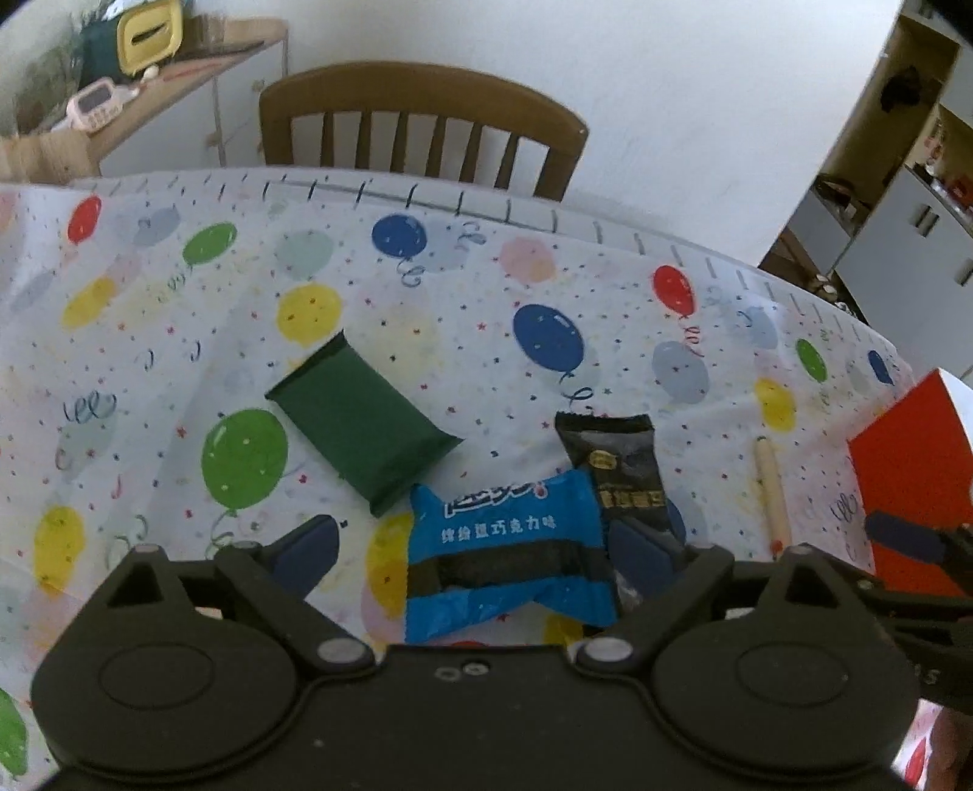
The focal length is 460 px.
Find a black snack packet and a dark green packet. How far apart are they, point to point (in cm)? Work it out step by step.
Black snack packet: pixel (615, 463), depth ≈ 19.9 cm
Dark green packet: pixel (359, 420), depth ≈ 20.4 cm
Gap in the image plane ≈ 11.8 cm
Depth gap = 20.4 − 19.9 = 0.5 cm
Distance = √(gap in the image plane² + depth gap²) = √(11.8² + 0.5²) = 11.8 cm
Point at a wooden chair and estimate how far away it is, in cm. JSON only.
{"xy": [418, 89], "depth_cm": 49.2}
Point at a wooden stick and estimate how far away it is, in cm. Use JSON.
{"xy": [771, 493], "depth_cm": 23.6}
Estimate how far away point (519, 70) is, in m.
0.722
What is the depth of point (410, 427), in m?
0.207
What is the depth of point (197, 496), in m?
0.176
